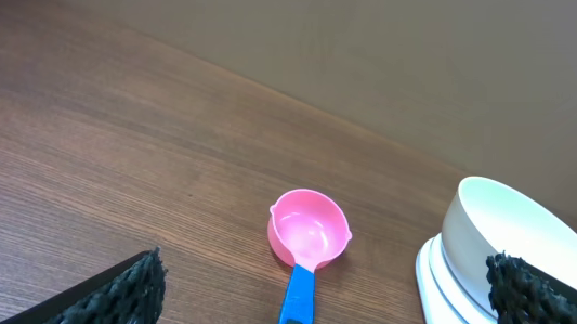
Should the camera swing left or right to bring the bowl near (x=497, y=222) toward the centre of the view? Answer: Right
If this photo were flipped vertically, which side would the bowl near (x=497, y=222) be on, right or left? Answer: Right
